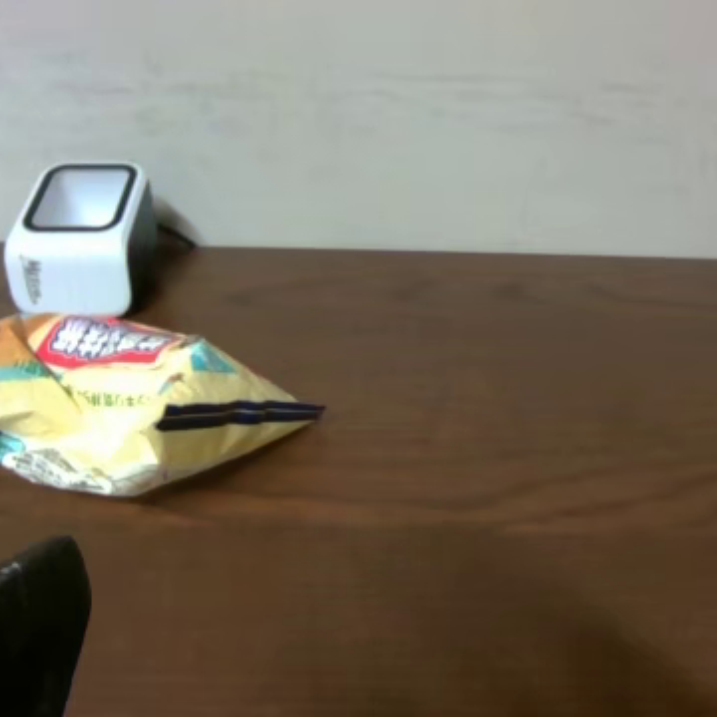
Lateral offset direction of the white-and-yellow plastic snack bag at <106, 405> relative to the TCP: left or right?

Left, judging by the image.

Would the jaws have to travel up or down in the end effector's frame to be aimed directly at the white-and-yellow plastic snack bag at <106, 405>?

Go down.

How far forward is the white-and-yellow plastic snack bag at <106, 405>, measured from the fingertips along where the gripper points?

It's 21.3 cm.

